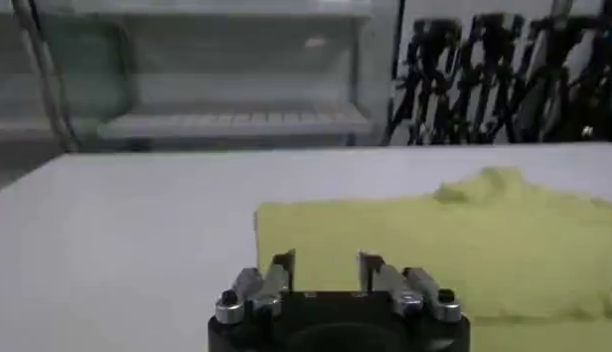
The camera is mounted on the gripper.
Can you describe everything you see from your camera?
A piece of yellow fabric lies on a white tabletop, with my black and silver gripper at the bottom of the view. Behind the table are pale shelves on the left and a row of dark equipment on the right, all somewhat blurry.
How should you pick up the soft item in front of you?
Pinch a raised fold or an edge gently between the fingers and lift slowly so it doesn't slip.
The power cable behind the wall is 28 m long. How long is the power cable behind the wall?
The power cable behind the wall is 28 m long.
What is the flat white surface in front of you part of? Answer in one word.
Table
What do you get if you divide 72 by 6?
Dividing 72 by 6 gives 12.
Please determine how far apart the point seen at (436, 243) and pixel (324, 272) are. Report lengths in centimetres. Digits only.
14.2
